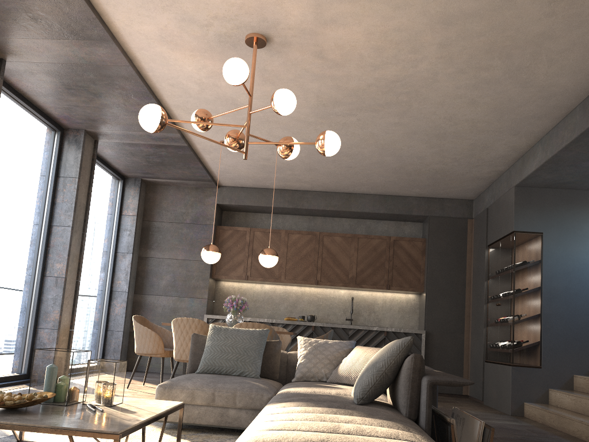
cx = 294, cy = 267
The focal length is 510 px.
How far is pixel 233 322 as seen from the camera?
19.4 ft

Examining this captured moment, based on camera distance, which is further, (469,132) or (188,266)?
(188,266)

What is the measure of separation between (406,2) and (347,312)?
550 centimetres

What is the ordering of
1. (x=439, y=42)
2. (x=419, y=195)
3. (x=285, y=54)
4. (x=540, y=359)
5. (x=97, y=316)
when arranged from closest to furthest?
(x=439, y=42)
(x=285, y=54)
(x=540, y=359)
(x=97, y=316)
(x=419, y=195)

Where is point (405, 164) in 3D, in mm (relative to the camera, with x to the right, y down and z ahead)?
(1461, -1347, 6667)

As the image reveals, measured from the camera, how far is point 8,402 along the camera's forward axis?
2144 millimetres

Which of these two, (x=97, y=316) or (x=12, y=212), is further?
(x=97, y=316)

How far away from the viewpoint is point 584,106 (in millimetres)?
4620

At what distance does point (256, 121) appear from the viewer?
5.64 metres

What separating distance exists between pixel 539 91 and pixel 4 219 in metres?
5.31

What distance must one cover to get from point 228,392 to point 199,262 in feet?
15.7

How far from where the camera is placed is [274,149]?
21.3 ft

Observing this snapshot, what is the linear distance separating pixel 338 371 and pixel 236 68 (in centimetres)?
238

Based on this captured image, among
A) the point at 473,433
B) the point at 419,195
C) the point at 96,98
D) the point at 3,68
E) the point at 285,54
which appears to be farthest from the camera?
the point at 419,195

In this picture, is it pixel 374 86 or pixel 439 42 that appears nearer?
pixel 439 42

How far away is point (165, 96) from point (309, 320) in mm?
4206

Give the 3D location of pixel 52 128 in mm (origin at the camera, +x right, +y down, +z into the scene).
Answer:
(-2844, -1636, 5958)

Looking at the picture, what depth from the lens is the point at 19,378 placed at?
18.3ft

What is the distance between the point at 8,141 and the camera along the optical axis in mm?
5180

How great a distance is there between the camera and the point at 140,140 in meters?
6.35

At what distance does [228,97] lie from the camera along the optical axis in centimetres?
512

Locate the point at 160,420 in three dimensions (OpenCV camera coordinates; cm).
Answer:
(-94, 108, 357)

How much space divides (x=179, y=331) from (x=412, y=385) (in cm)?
307
